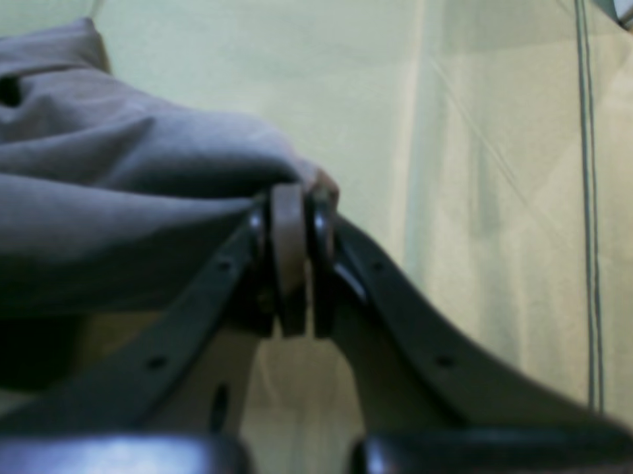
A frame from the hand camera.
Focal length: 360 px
nearer the camera? the surface at (x=619, y=248) or the surface at (x=290, y=352) -> The surface at (x=290, y=352).
What distance separates the surface at (x=249, y=91) from the camera? -> 25.9 cm.
please estimate depth for the surface at (x=285, y=378) -> 21.0 cm.
How much distance separates the camera from the surface at (x=323, y=108)? -> 26.4 cm.
Give the depth of the surface at (x=316, y=449) relative to the camera. -> 20.1 cm.
What distance is the surface at (x=98, y=337) from the camera at? -> 18.6 cm.
Estimate, in the real 3D scene, the distance from the surface at (x=290, y=352) to the surface at (x=98, y=337). -> 10.5 cm.
